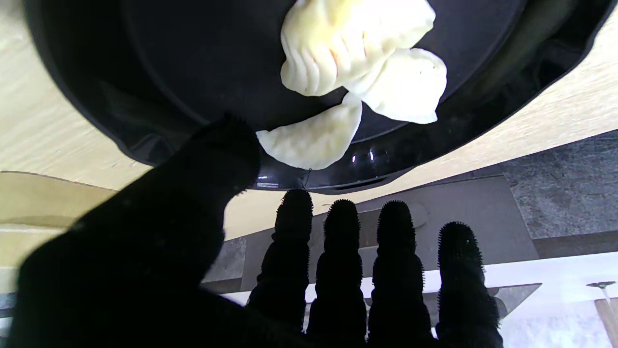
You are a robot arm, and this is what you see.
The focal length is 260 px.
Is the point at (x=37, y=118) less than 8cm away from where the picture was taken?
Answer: No
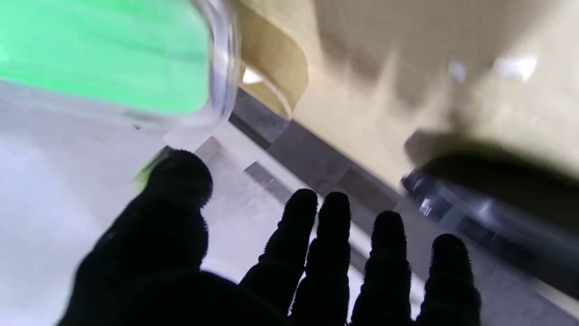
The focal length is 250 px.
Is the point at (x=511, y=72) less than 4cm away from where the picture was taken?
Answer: No
